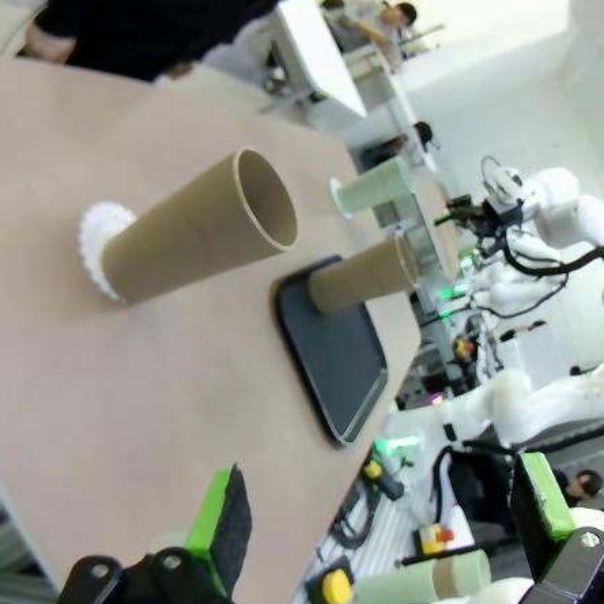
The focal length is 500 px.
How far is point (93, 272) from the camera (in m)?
0.384
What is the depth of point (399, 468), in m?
1.184
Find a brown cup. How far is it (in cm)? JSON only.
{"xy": [230, 218], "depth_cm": 33.7}
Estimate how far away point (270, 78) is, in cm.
338.4
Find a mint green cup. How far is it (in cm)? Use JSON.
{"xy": [388, 182], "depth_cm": 101.9}
